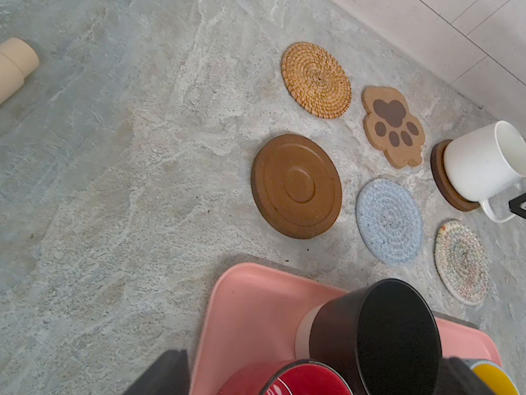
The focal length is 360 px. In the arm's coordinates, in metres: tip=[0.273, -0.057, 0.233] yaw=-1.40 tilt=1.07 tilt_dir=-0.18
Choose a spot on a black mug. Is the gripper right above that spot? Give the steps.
Black mug: at (371, 334)
Where the gripper would land: (143, 376)
Offset right in the picture ~ 0.177 m
Offset up in the picture ~ 0.028 m
Picture right, in the arm's axes = (cos(yaw), sin(yaw)) = (cos(-1.40), sin(-1.40)) = (0.170, -0.985)
Picture up, in the arm's axes = (-sin(yaw), cos(yaw)) = (0.985, 0.170)
Move = offset right * picture right + offset up * picture up = 0.177 * (0.170, -0.985) + 0.028 * (0.985, 0.170) = (0.058, -0.170) m
Target = tip + move = (0.273, -0.057) + (0.058, -0.170) = (0.331, -0.227) m
Distance to move = sqrt(0.058**2 + (-0.170)**2) = 0.180 m
Lined up (within 0.02 m)? 0.180 >= 0.02, so no
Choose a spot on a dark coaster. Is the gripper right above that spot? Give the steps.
Dark coaster: at (296, 184)
Where the gripper would land: (143, 376)
Offset right in the picture ~ 0.119 m
Offset up in the picture ~ 0.168 m
Picture right, in the arm's axes = (cos(yaw), sin(yaw)) = (cos(-1.40), sin(-1.40)) = (0.170, -0.985)
Picture up, in the arm's axes = (-sin(yaw), cos(yaw)) = (0.985, 0.170)
Move = offset right * picture right + offset up * picture up = 0.119 * (0.170, -0.985) + 0.168 * (0.985, 0.170) = (0.186, -0.089) m
Target = tip + move = (0.273, -0.057) + (0.186, -0.089) = (0.459, -0.146) m
Distance to move = sqrt(0.186**2 + (-0.089)**2) = 0.206 m
Lined up (within 0.02 m)? 0.206 >= 0.02, so no
